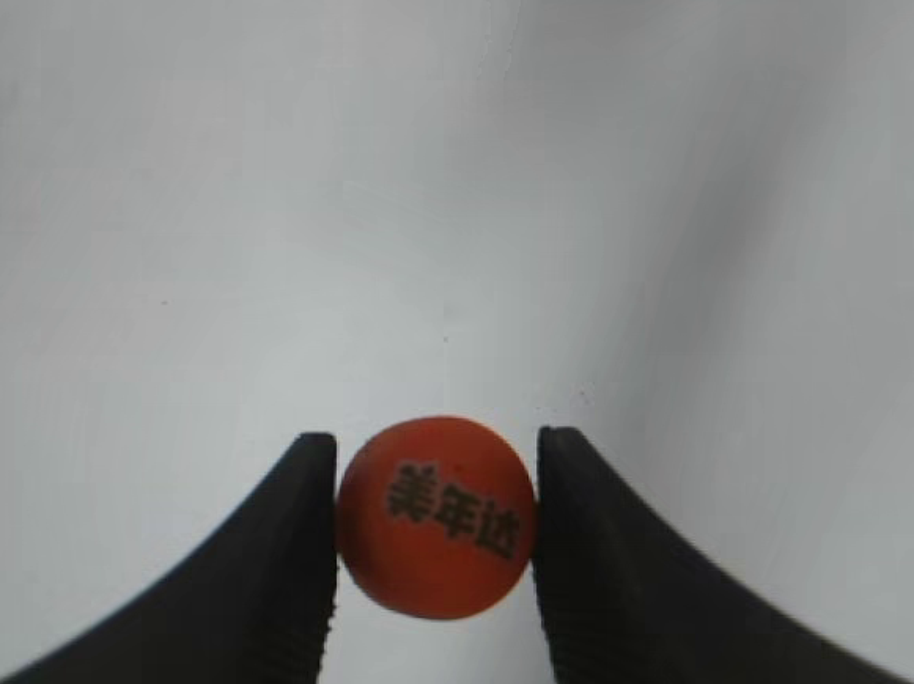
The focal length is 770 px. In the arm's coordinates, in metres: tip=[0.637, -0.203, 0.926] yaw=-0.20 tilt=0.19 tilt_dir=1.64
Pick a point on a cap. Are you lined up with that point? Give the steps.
Cap: at (436, 516)
Spot straight below the gripper: (441, 494)
Gap right in the image: about 0.000 m
Gap up in the image: about 0.005 m, after correcting for the viewing angle (in raw pixels, the point is below the landing spot)
Image right, in the arm's axes = (cos(yaw), sin(yaw)) = (cos(-0.20), sin(-0.20)) = (0.980, -0.199)
Image up, in the arm's axes = (-sin(yaw), cos(yaw)) = (0.199, 0.980)
Move = gap right * image right + gap up * image up = 0.000 * (0.980, -0.199) + 0.005 * (0.199, 0.980) = (0.001, 0.005) m
Target = tip + move = (0.637, -0.203) + (0.001, 0.005) = (0.638, -0.198) m
Length of the move = sqrt(0.001^2 + 0.005^2) = 0.005 m
Lined up (within 0.02 m)? 0.005 < 0.02, so yes
